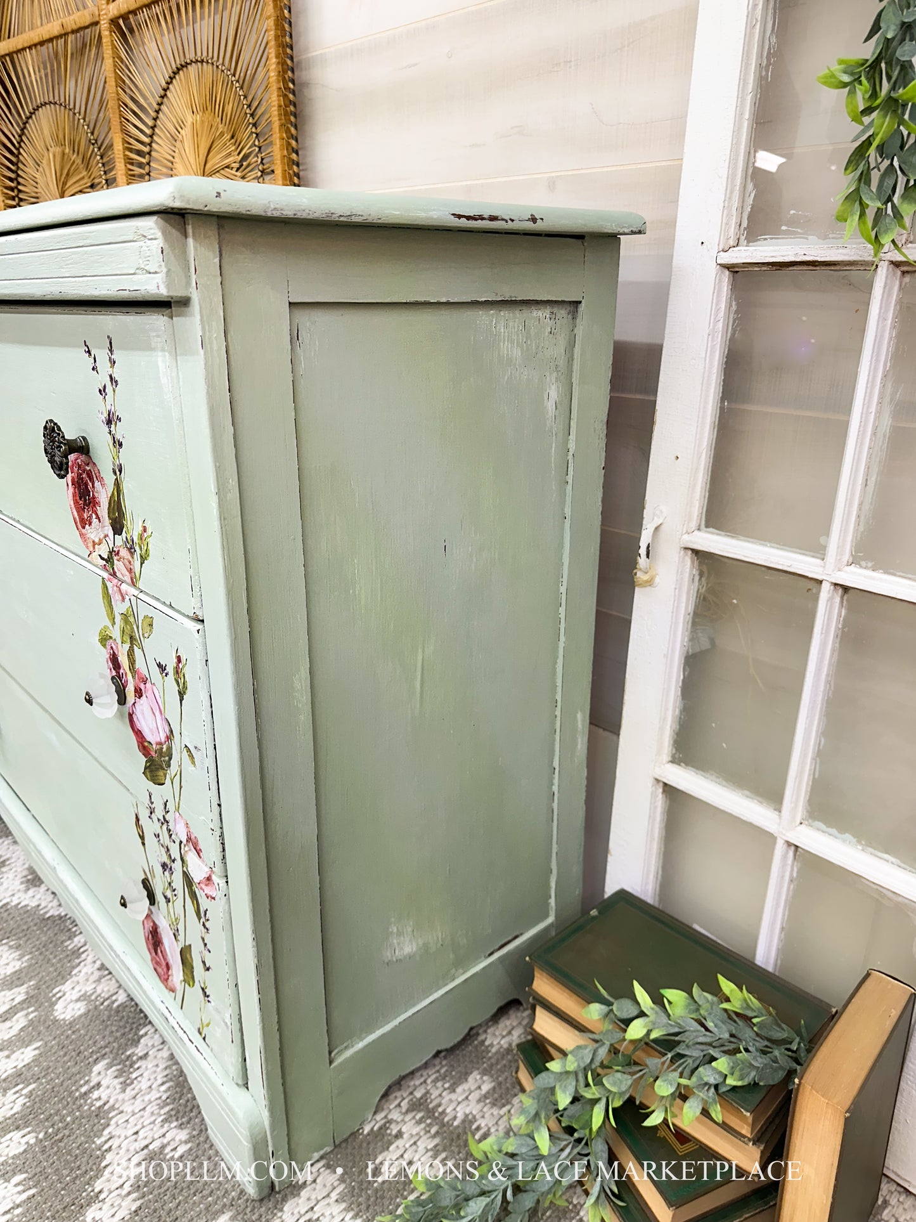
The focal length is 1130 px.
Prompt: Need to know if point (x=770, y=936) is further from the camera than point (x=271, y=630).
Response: yes

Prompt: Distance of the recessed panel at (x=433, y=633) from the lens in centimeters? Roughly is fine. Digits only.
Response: 88

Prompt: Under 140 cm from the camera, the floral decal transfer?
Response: yes

